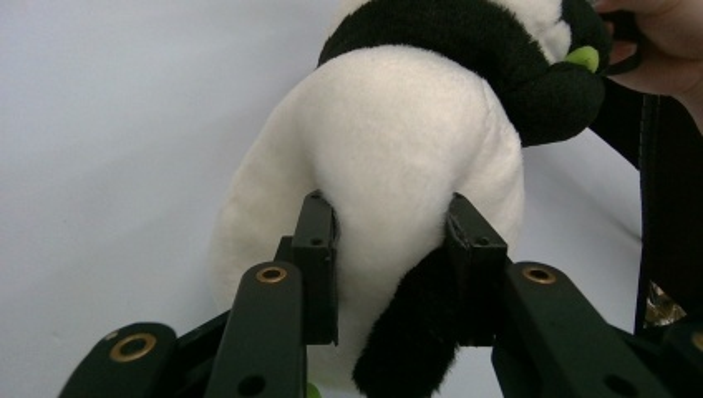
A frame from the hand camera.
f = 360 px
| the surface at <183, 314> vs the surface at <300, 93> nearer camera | surface at <300, 93> |
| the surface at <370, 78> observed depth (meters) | 0.12 |
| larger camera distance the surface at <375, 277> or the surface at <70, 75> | surface at <70, 75> |
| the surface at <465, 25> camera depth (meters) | 0.13 |
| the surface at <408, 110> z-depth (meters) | 0.11 |
